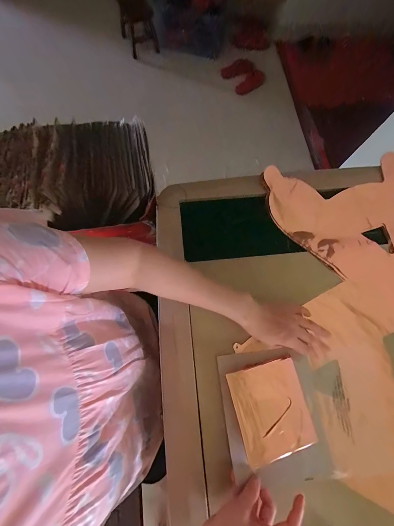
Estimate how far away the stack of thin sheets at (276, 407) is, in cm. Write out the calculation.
Opposite edges: (257, 364), (284, 457)
Actual size ≈ 15.5 cm
Apparent size = √((284 - 257)² + (457 - 364)²) = 97 px
Focal length ≈ 230 px
Distance from the camera = focal length · actual size / apparent size = 230 · 15.5 / 97 = 36.8 cm
